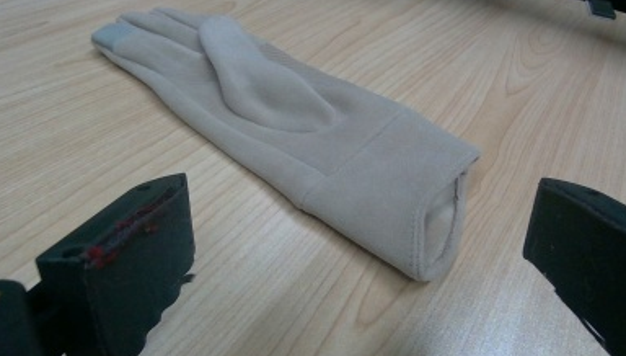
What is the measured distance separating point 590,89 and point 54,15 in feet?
1.259

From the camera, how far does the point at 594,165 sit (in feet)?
0.609

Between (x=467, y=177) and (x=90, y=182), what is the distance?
17.3 cm

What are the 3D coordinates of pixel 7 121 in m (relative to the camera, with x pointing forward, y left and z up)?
(0.180, 0.152, 0.028)

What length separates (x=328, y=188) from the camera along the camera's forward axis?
155 mm

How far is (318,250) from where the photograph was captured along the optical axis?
0.141 meters

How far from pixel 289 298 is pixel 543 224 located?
84 mm

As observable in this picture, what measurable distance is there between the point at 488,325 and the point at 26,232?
0.578 feet

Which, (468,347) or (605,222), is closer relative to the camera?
(605,222)

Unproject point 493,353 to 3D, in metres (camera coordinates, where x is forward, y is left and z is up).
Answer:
(0.118, -0.061, -0.060)

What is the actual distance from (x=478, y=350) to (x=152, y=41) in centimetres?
23.6

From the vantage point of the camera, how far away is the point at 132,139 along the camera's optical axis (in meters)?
0.177

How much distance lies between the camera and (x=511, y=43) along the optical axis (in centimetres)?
27.8

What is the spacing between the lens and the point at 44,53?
224 millimetres

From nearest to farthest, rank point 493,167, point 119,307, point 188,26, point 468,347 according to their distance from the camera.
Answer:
point 119,307 < point 468,347 < point 493,167 < point 188,26

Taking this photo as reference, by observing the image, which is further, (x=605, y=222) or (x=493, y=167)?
(x=493, y=167)

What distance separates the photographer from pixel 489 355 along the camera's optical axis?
0.384 feet

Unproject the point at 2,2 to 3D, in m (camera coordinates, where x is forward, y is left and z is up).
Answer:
(0.266, 0.226, 0.128)

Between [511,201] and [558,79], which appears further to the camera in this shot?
[558,79]

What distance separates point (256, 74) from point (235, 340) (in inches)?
5.50

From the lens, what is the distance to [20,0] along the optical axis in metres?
0.269

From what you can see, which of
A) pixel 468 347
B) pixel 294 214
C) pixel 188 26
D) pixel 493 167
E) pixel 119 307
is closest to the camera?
pixel 119 307

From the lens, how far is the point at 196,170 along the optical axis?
0.166 meters
